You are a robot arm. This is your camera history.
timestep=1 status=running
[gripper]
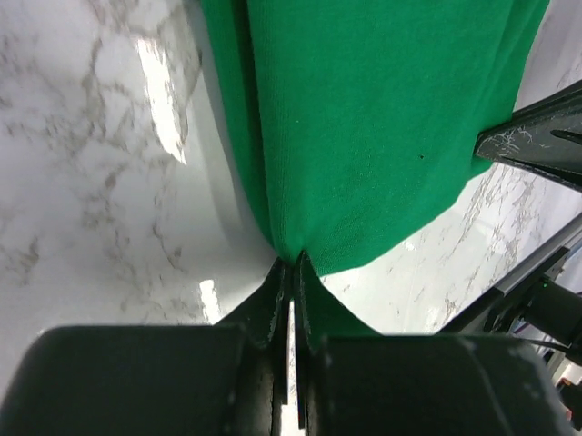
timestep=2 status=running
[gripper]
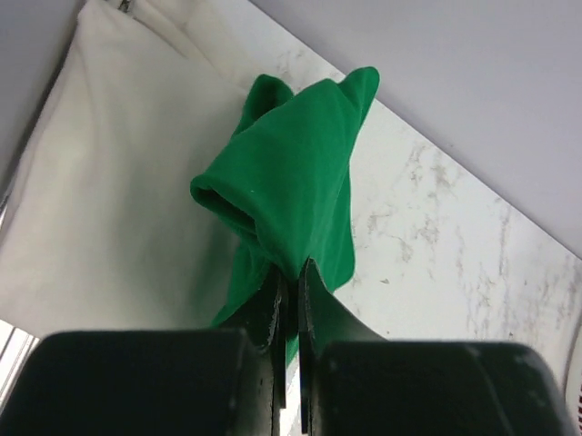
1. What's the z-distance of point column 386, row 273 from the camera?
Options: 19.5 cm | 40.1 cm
40.1 cm
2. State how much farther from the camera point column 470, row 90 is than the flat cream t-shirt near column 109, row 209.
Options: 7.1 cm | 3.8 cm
7.1 cm
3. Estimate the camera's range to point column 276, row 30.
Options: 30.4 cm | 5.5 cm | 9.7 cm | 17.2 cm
30.4 cm
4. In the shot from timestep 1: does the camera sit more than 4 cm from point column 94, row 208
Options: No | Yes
Yes
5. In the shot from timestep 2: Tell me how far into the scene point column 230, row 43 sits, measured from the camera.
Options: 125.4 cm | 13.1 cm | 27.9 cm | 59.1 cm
27.9 cm
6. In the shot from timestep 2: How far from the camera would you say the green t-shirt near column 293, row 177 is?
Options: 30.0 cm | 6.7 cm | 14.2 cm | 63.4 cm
14.2 cm
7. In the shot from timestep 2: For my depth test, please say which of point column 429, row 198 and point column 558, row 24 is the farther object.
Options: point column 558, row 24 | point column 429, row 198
point column 429, row 198
